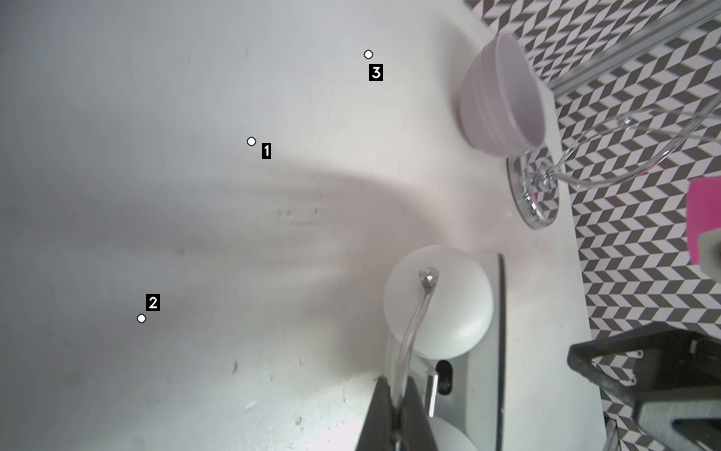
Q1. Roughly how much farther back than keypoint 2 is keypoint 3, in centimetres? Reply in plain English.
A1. The camera's distance to keypoint 3 is greater than its distance to keypoint 2 by 12.2 cm.

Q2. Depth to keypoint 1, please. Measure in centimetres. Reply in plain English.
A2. Looking through the camera, keypoint 1 is about 15.2 cm away.

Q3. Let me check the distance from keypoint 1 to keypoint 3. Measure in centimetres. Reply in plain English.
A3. Keypoint 1 and keypoint 3 are 14.8 cm apart.

